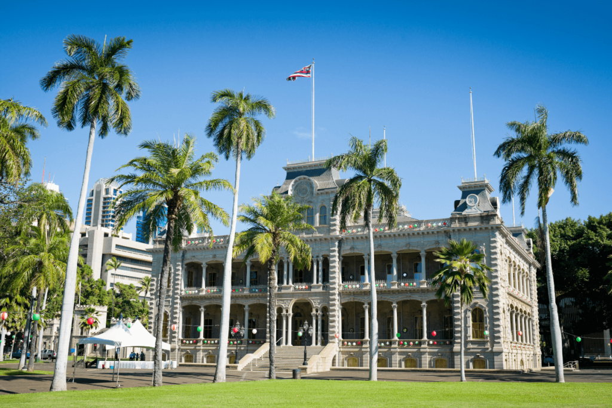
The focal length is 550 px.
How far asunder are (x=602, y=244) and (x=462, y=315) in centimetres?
3164

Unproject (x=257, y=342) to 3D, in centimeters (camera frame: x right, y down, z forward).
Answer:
(-436, 1256, 4978)

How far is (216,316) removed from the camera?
180 feet

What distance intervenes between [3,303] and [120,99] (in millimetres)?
28772

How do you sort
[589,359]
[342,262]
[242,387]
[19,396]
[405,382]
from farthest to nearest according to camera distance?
1. [589,359]
2. [342,262]
3. [405,382]
4. [242,387]
5. [19,396]

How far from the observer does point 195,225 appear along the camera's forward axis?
3059 cm

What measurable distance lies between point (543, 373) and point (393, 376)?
1168cm

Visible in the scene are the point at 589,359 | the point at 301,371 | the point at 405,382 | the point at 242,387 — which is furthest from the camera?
the point at 589,359

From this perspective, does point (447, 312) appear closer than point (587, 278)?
Yes

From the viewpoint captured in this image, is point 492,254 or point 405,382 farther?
point 492,254

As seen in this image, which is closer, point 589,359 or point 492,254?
point 492,254

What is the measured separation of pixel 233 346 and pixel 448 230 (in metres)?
22.1

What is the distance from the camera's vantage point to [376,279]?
162ft

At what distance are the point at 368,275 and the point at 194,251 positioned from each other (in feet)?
59.1

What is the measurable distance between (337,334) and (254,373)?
8830 mm

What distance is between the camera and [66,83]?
2502 centimetres

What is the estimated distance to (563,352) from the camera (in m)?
67.6

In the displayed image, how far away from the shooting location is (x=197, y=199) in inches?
1129

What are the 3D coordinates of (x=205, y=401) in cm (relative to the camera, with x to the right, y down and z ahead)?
(-336, 657, 1831)

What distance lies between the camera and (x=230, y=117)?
106 ft

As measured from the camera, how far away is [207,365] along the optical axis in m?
49.3

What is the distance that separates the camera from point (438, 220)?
45.5 metres

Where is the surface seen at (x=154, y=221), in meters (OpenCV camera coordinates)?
(-8.22, 0.97, 29.83)
